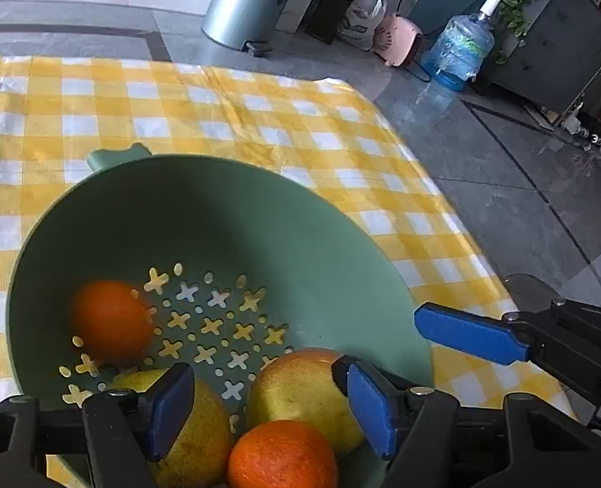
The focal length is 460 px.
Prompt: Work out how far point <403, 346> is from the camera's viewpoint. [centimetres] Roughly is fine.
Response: 23 centimeters

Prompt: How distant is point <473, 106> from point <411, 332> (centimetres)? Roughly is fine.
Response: 240 centimeters

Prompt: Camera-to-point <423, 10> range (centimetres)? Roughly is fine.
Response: 223 centimeters

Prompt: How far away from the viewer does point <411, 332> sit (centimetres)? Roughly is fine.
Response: 23 centimeters

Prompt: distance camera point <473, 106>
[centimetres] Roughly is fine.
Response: 231 centimeters

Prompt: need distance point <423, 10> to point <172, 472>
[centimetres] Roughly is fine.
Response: 261 centimeters

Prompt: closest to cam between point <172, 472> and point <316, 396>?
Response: Point <172, 472>

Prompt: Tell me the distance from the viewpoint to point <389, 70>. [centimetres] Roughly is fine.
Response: 203 centimeters

